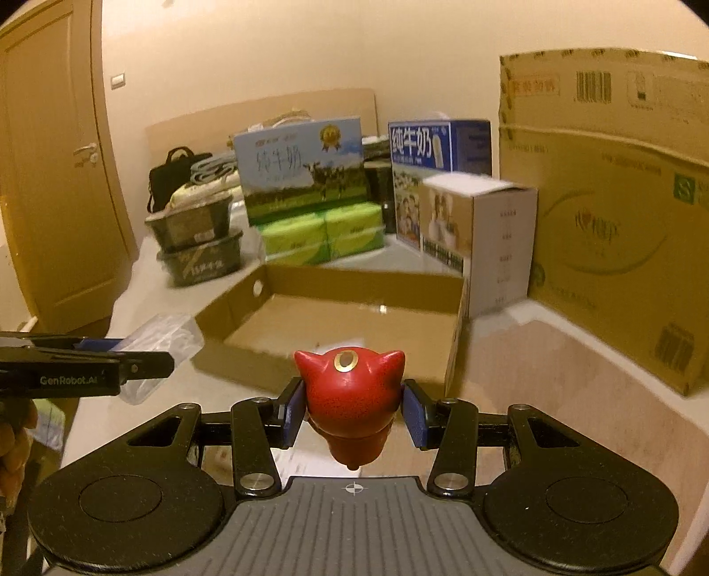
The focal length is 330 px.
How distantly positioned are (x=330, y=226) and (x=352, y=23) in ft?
5.750

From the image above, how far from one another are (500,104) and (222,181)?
1097 mm

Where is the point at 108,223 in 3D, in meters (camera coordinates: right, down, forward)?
(-1.367, -0.463, 1.429)

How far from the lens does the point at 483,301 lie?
1.521 feet

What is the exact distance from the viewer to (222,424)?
0.084m

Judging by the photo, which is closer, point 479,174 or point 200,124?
point 479,174

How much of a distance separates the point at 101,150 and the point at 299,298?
165.1 centimetres

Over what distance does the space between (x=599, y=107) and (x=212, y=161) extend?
4.353ft

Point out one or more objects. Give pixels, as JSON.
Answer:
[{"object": "floss box", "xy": [164, 337]}, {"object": "door", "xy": [49, 177]}]

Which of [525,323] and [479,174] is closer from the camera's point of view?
[525,323]

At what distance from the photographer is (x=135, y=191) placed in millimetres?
1437

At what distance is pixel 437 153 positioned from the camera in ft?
1.736

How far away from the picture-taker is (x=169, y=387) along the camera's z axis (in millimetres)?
392

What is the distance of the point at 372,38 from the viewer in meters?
1.481

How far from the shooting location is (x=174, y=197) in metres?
1.138

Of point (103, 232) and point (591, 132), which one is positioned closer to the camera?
point (591, 132)

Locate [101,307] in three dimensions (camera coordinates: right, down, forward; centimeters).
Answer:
(-152.9, 0.5, 157.4)

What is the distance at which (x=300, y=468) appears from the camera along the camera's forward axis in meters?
0.263
